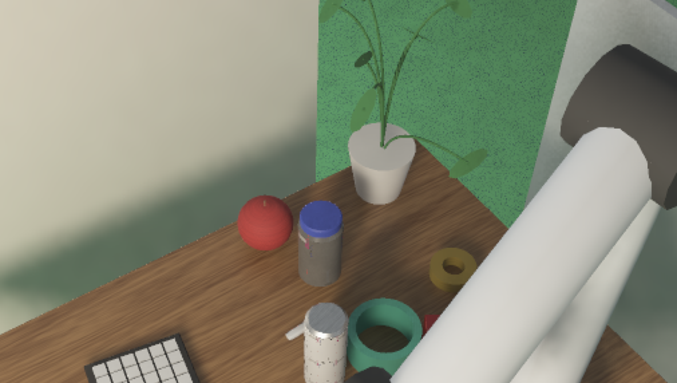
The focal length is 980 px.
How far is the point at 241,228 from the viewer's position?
54.69 inches

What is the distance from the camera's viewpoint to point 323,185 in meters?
1.514

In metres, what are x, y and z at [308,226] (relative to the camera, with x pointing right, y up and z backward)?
(-0.040, -0.047, -1.296)

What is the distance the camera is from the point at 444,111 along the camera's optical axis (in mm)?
2573

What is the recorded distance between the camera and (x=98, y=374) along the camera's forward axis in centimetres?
125.8

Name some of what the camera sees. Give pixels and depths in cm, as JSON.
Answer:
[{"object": "jar", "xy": [320, 243], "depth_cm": 130.4}]

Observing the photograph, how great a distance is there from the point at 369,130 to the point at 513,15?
1.521m

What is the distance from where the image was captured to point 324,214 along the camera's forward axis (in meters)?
1.311

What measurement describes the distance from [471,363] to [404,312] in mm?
555

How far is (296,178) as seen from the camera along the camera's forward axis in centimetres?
199.1

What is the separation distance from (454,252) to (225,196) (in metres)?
0.623

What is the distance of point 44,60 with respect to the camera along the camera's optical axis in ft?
4.730

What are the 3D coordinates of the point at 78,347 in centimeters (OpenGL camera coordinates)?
(-34.6, -20.7, -130.4)

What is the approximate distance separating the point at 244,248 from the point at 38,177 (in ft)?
1.286

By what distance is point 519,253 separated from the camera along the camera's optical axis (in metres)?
0.771
